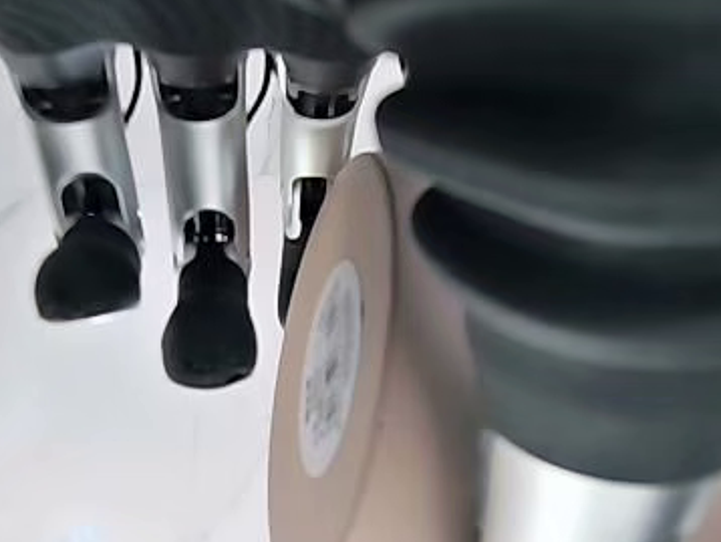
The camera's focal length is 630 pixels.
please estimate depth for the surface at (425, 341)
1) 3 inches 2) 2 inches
1) 3 inches
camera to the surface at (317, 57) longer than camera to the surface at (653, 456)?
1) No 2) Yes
2) Yes
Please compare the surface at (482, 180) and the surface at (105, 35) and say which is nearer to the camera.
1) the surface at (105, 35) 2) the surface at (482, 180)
2) the surface at (482, 180)
